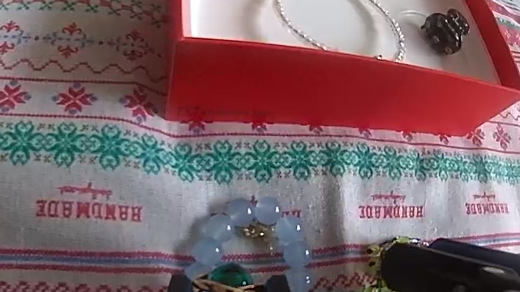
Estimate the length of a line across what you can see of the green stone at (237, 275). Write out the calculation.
True size ≈ 1.3 cm
Endpoints: (212, 271), (252, 278)
Apparent size = √((252 - 212)² + (278 - 271)²) = 41 px
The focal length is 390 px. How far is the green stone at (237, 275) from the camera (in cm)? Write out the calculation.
Distance = focal length · true size / apparent size = 390 · 1.3 / 41 = 12.4 cm
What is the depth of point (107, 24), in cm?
16.7
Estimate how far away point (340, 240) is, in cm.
16.8
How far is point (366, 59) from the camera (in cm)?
13.3
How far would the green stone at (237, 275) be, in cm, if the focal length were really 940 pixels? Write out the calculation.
Distance = focal length · true size / apparent size = 940 · 1.3 / 41 = 29.8 cm
